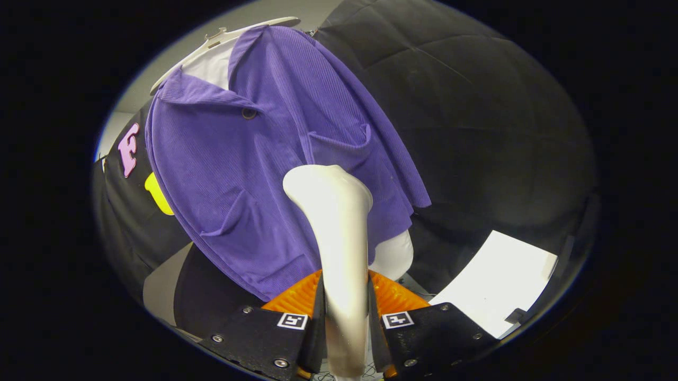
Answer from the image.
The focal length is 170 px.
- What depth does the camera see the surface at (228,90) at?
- 0.154 metres.
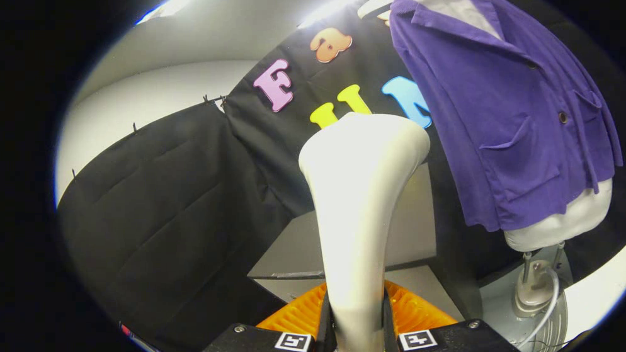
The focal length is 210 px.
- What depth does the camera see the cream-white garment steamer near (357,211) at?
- 0.107 metres.
